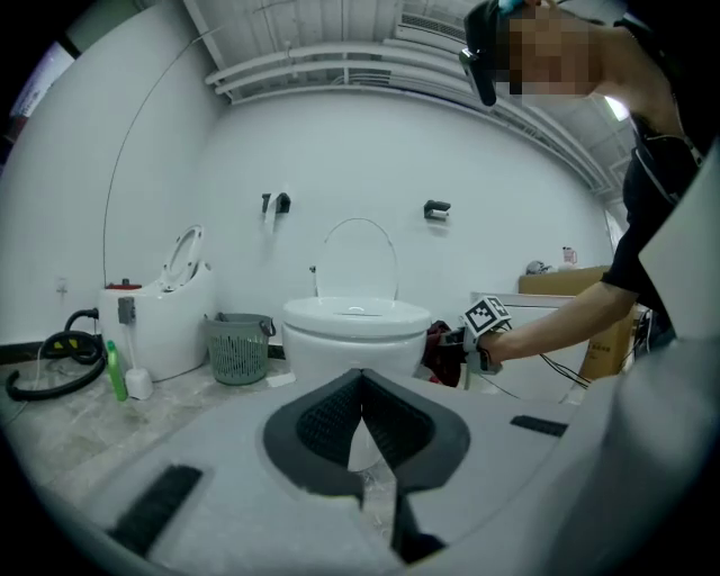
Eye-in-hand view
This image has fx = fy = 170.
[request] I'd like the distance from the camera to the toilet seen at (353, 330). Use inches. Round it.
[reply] Around 8 inches.
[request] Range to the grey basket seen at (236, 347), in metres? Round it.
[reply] Around 0.64 metres.
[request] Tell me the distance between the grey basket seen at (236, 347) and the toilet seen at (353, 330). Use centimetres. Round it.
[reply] Around 73 centimetres.
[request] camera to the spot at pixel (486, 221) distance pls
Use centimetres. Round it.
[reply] Around 115 centimetres.
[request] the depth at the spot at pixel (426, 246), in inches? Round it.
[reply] Around 44 inches.
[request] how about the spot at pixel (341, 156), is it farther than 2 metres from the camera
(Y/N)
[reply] N.
